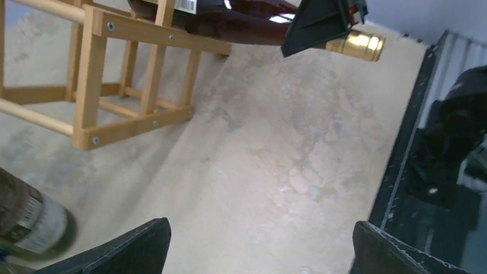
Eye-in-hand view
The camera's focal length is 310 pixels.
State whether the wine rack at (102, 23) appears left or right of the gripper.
left
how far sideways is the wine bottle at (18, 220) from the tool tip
24.7 cm left
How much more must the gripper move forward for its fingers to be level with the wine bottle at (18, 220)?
around 8.8 cm
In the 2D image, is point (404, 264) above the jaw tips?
no
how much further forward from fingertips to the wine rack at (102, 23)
around 18.3 cm
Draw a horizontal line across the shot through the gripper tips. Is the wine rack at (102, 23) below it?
no
